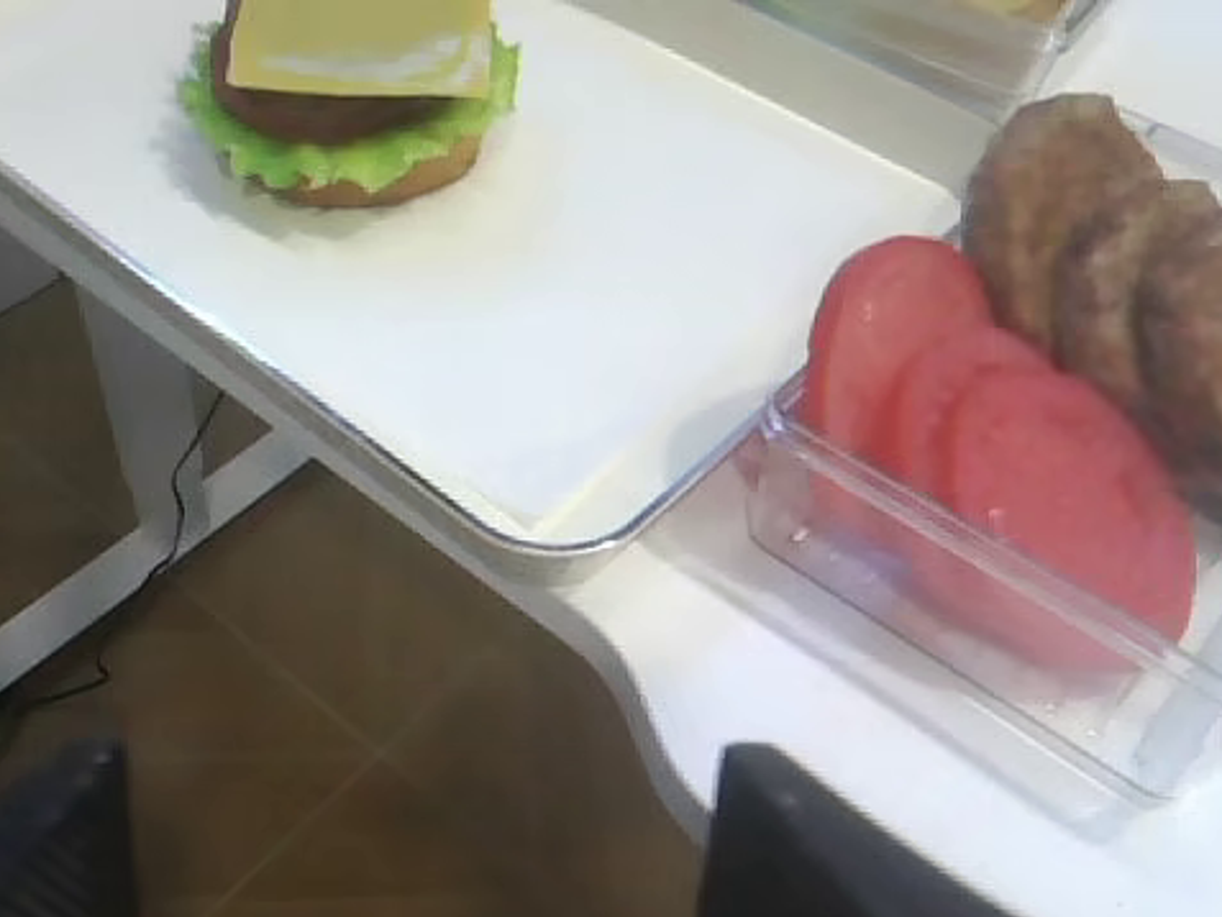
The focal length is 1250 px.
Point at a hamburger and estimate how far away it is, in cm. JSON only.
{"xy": [331, 152], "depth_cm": 40.7}
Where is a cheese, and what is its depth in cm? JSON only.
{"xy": [354, 49], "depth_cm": 39.7}
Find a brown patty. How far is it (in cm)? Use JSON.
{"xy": [1067, 152], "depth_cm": 35.7}
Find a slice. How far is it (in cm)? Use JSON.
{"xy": [1049, 472], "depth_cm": 32.0}
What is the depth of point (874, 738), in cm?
31.1
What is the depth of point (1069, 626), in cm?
28.4
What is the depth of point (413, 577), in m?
1.31
